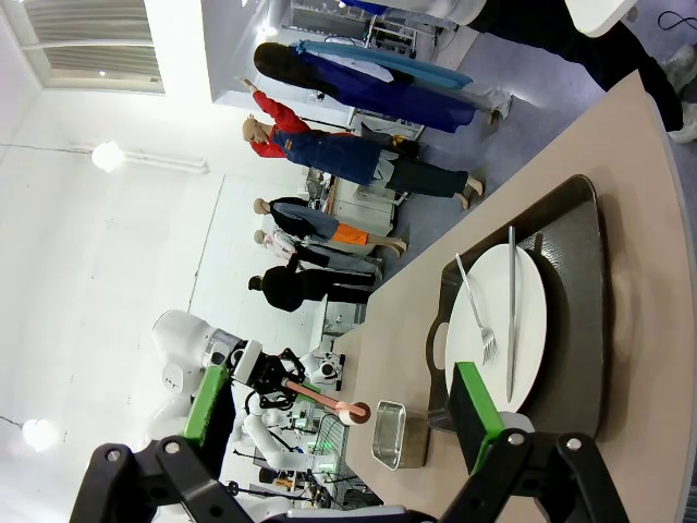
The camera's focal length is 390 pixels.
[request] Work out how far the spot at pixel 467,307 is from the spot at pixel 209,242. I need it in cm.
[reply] roughly 471.9 centimetres
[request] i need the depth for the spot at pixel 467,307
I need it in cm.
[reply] roughly 60.1 centimetres
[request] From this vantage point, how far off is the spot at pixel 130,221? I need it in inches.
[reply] roughly 177.6 inches
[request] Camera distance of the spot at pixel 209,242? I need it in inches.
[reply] roughly 191.6 inches
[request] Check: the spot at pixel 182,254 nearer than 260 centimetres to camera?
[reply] no
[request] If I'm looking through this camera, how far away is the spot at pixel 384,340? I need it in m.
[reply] roughly 1.093 metres
